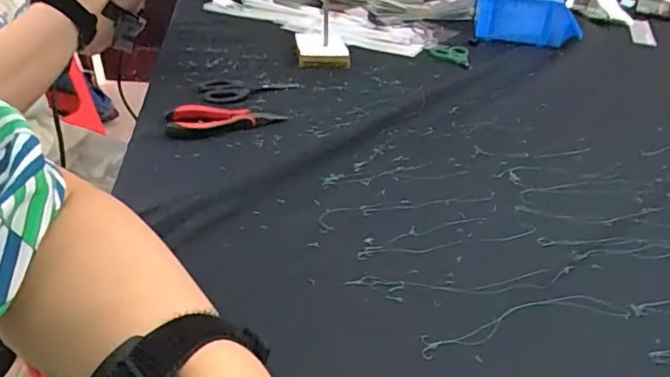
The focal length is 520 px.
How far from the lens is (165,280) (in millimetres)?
249

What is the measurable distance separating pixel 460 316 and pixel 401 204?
0.131 meters

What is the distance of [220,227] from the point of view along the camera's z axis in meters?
0.406

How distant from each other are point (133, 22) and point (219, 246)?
528mm

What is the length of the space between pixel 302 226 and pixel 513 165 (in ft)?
0.764

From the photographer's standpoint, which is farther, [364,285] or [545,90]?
[545,90]

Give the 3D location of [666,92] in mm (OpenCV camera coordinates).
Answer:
(480, -139, 710)

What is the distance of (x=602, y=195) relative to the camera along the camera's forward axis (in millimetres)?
465

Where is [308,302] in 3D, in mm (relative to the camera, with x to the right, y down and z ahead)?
(-17, 75, 343)

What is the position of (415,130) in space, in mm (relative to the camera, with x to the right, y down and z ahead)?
(86, -63, 548)

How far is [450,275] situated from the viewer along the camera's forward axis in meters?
0.366

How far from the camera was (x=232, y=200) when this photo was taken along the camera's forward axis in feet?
1.420

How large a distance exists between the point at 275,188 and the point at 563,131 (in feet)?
1.119

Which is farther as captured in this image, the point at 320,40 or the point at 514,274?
the point at 320,40

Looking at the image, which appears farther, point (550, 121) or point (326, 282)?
point (550, 121)

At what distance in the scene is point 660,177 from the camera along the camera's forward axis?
0.494 meters

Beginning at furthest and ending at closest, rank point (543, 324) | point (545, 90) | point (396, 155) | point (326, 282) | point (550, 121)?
1. point (545, 90)
2. point (550, 121)
3. point (396, 155)
4. point (326, 282)
5. point (543, 324)

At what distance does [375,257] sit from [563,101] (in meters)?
0.407

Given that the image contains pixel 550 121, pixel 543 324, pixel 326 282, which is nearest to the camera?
pixel 543 324

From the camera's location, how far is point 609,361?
0.302 meters

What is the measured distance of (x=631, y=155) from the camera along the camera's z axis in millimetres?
525

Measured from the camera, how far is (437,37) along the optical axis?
0.888m
